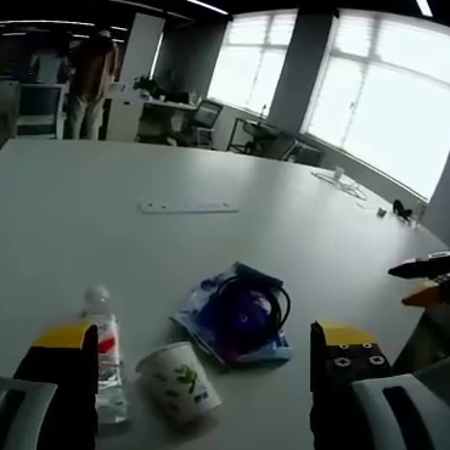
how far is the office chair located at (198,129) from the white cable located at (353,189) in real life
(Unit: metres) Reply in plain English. 2.071m
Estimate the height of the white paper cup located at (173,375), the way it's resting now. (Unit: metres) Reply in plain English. Its top is 0.064m up.
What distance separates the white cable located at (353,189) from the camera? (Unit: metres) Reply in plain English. The depth is 1.549m.
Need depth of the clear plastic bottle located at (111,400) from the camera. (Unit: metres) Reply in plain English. Maybe 0.202m.
